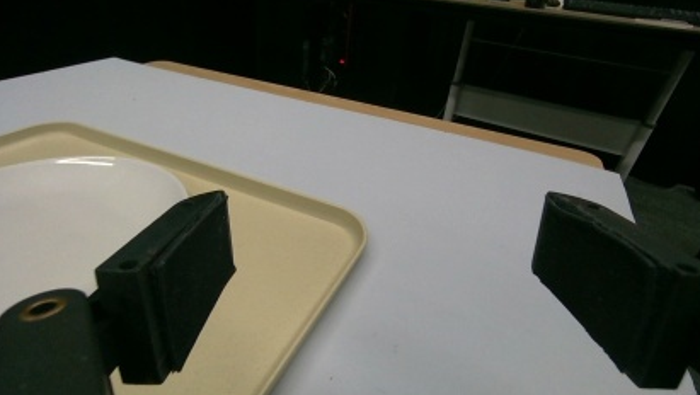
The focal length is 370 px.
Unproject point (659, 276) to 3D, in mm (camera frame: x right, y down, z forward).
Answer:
(53, 14, 63)

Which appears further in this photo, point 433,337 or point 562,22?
point 562,22

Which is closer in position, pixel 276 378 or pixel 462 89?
pixel 276 378

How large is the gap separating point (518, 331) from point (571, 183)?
8.66 inches

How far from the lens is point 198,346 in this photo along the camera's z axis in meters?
0.196

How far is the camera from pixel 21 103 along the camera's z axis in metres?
0.452

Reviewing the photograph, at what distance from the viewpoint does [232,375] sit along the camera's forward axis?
0.606 feet

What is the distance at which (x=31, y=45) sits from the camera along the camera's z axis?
885 millimetres

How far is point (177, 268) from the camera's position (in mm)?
70

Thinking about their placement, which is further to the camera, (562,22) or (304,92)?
(562,22)

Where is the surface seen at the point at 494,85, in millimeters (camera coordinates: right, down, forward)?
(623, -481, 1585)

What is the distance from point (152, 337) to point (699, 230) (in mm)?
2011

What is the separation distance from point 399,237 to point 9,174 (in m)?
0.320

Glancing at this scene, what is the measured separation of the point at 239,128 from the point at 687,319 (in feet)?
1.402

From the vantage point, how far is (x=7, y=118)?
41.5cm

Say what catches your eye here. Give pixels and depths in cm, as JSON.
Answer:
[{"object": "plate", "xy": [67, 213], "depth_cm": 28.0}]

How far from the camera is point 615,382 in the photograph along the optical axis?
0.200 m

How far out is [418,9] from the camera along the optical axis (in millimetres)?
1158
